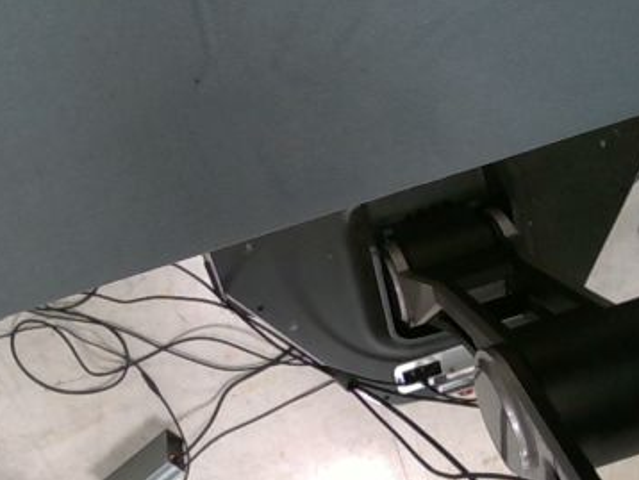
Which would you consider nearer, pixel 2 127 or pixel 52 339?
pixel 2 127

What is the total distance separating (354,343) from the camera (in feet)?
3.527

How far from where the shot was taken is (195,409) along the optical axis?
4.927 feet

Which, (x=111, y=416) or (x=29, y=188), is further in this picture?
(x=111, y=416)

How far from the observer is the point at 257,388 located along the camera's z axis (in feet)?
4.961

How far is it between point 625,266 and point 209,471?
1.045 m

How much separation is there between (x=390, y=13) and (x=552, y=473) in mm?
409

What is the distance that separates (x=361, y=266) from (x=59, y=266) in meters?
0.774

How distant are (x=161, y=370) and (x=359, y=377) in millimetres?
518

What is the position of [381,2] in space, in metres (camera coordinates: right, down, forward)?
(0.021, -0.082, 0.256)

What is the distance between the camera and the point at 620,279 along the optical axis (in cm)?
158.8

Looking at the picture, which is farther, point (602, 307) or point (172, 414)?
point (172, 414)

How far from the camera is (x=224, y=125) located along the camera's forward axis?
0.261 meters

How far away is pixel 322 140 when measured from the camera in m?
0.273

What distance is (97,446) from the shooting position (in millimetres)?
1491

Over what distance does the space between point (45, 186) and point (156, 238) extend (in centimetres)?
4.6

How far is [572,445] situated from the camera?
20.00 inches

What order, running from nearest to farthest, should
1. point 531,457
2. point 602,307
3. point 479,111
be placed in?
point 479,111 → point 531,457 → point 602,307

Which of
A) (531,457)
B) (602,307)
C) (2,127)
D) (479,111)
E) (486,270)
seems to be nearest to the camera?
(2,127)

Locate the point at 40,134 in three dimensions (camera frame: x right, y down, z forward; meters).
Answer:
(-0.100, -0.038, 0.246)

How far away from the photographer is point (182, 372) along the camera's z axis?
4.745ft

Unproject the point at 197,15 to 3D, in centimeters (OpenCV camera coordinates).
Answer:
(-4.2, -7.6, 24.2)

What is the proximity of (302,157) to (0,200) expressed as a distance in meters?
0.115
